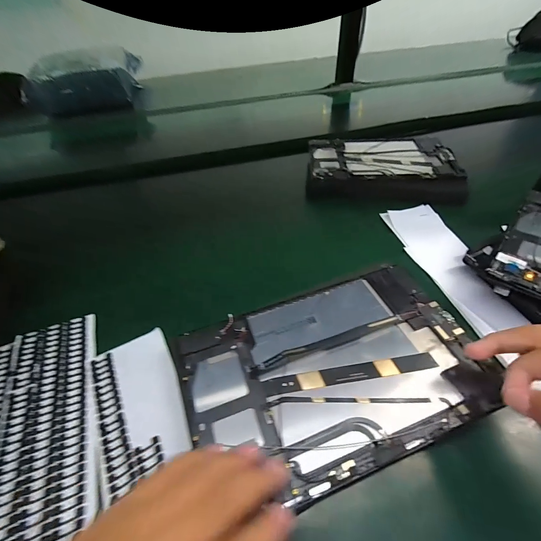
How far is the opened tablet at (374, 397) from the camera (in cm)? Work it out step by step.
Edge pixels: (195, 446), (452, 314)
Real size ≈ 24.0 cm
Size in the image = sqrt((452 - 195)^2 + (446 - 314)^2) = 289 px
Focal length ≈ 290 px
Depth = focal length * real size / size in the image = 290 * 24.0 / 289 = 24.1 cm
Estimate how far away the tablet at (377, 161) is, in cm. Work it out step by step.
Edge pixels: (310, 159), (455, 157)
Real size ≈ 25.2 cm
Size in the image = sqrt((455 - 310)^2 + (159 - 157)^2) = 145 px
Depth = focal length * real size / size in the image = 290 * 25.2 / 145 = 50.4 cm
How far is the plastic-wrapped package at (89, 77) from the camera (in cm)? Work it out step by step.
Edge pixels: (21, 96), (139, 83)
Real size ≈ 34.8 cm
Size in the image = sqrt((139 - 21)^2 + (96 - 83)^2) = 119 px
Depth = focal length * real size / size in the image = 290 * 34.8 / 119 = 84.8 cm
